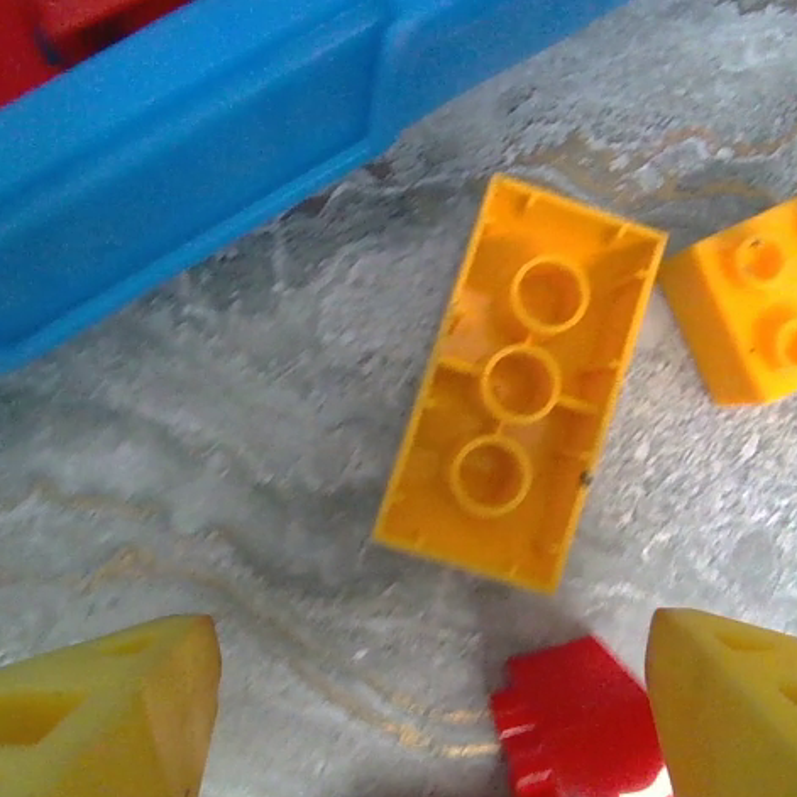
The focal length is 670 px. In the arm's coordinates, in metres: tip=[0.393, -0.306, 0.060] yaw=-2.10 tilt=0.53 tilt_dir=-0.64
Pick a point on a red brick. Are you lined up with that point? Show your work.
Red brick: at (582, 721)
Going straight down, the gripper lands at: (418, 593)
Error right in the image ~ 0.025 m
Error up in the image ~ -0.015 m
Image right, in the arm's axes = (cos(yaw), sin(yaw)) = (cos(-2.10), sin(-2.10)) = (-0.505, -0.863)
Image up, in the arm's axes = (-sin(yaw), cos(yaw)) = (0.863, -0.505)
Move = error right * image right + error up * image up = 0.025 * (-0.505, -0.863) + (-0.015) * (0.863, -0.505) = (-0.026, -0.014) m
New position = tip + move = (0.393, -0.306) + (-0.026, -0.014) = (0.367, -0.320) m
Length of the move = sqrt((-0.026)**2 + (-0.014)**2) = 0.030 m
Lined up (within 0.02 m)? 0.030 >= 0.02, so no
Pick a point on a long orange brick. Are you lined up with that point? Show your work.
Long orange brick: at (522, 379)
Going straight down, the gripper lands at: (418, 593)
Error right in the image ~ 0.017 m
Error up in the image ~ 0.040 m
Image right, in the arm's axes = (cos(yaw), sin(yaw)) = (cos(-2.10), sin(-2.10)) = (-0.505, -0.863)
Image up, in the arm's axes = (-sin(yaw), cos(yaw)) = (0.863, -0.505)
Move = error right * image right + error up * image up = 0.017 * (-0.505, -0.863) + 0.040 * (0.863, -0.505) = (0.026, -0.035) m
New position = tip + move = (0.393, -0.306) + (0.026, -0.035) = (0.419, -0.341) m
Length of the move = sqrt(0.026**2 + (-0.035)**2) = 0.044 m
Lined up (within 0.02 m)? 0.044 >= 0.02, so no
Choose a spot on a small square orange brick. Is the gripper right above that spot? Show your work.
Small square orange brick: at (786, 315)
Going straight down, the gripper lands at: (418, 593)
Error right in the image ~ 0.064 m
Error up in the image ~ 0.051 m
Image right, in the arm's axes = (cos(yaw), sin(yaw)) = (cos(-2.10), sin(-2.10)) = (-0.505, -0.863)
Image up, in the arm's axes = (-sin(yaw), cos(yaw)) = (0.863, -0.505)
Move = error right * image right + error up * image up = 0.064 * (-0.505, -0.863) + 0.051 * (0.863, -0.505) = (0.012, -0.081) m
New position = tip + move = (0.393, -0.306) + (0.012, -0.081) = (0.405, -0.387) m
Length of the move = sqrt(0.012**2 + (-0.081)**2) = 0.082 m
Lined up (within 0.02 m)? 0.082 >= 0.02, so no
